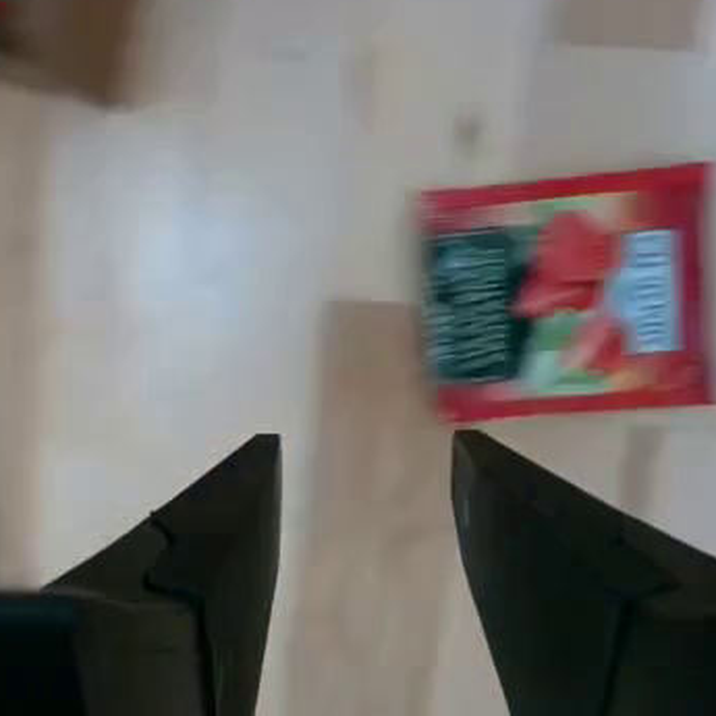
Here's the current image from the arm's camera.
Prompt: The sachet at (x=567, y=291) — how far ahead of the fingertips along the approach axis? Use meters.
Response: 0.075 meters

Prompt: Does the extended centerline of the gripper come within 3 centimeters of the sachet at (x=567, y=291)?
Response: nope

